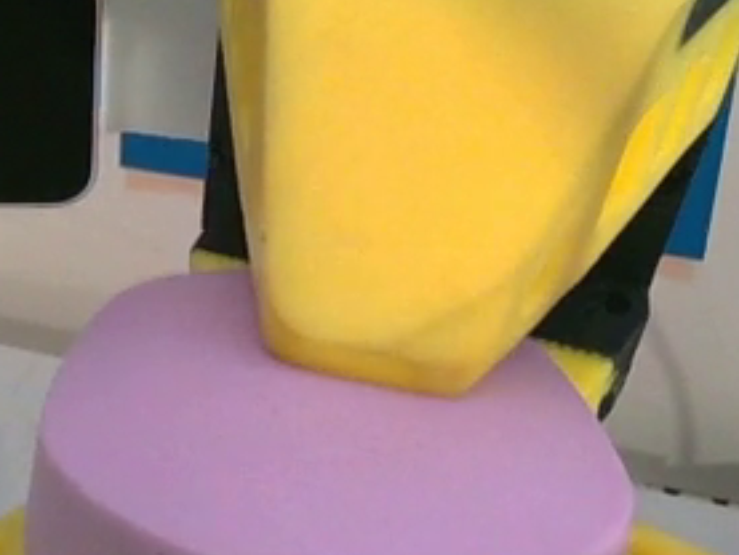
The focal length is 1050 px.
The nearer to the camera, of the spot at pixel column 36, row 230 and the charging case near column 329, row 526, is the charging case near column 329, row 526.
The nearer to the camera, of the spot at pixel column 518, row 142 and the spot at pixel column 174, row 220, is the spot at pixel column 518, row 142.
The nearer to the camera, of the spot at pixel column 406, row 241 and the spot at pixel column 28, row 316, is the spot at pixel column 406, row 241.
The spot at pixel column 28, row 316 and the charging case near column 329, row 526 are 83.2 cm apart.
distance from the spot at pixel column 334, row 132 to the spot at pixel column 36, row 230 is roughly 79.0 cm
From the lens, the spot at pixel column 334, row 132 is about 7.3 cm away.
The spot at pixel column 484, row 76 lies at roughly 7.3 cm from the camera.
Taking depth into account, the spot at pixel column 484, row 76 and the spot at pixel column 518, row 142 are 0.5 cm apart.
